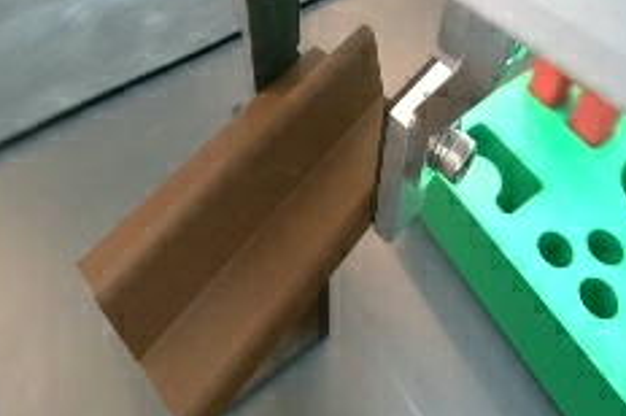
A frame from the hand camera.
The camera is 272 millimeters above the table.
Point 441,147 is 197 millimeters above the table.
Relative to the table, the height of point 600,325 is 50 millimeters.
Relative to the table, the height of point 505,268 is 41 millimeters.
